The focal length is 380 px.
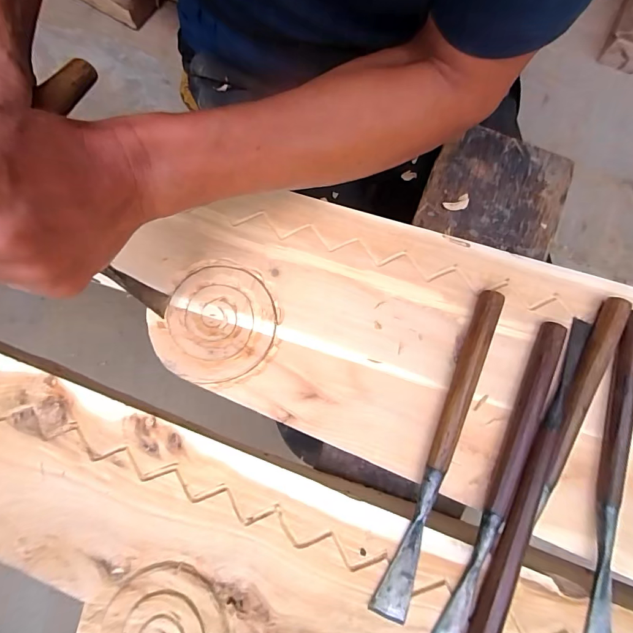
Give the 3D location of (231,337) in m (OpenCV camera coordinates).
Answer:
(-0.073, 0.016, 0.322)

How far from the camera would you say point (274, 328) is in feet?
1.059

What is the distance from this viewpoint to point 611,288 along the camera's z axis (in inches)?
12.99

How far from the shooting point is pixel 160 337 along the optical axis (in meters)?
0.320

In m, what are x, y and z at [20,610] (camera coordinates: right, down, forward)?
(-0.628, 0.612, 0.858)

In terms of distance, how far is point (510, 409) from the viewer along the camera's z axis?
31.8cm

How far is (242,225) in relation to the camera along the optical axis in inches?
12.99

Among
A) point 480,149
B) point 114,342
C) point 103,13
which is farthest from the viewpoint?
point 103,13

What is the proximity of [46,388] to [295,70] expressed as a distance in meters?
0.355

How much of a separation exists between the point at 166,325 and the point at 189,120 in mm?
173

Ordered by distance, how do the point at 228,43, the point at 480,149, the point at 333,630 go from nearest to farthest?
the point at 333,630, the point at 228,43, the point at 480,149

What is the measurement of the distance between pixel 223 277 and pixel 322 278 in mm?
86

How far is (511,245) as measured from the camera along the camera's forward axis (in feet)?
1.313

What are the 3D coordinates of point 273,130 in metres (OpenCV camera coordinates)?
(-0.028, -0.118, 0.227)

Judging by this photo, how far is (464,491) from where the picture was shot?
0.313 metres

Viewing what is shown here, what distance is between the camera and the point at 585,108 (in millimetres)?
1040

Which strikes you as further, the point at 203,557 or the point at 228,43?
the point at 228,43

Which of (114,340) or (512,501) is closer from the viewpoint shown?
(512,501)

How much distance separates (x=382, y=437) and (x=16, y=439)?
291 mm

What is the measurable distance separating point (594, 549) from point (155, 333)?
378mm

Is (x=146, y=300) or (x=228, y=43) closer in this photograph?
(x=146, y=300)

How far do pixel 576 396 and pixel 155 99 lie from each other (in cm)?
113.8

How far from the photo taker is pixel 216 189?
0.237 metres
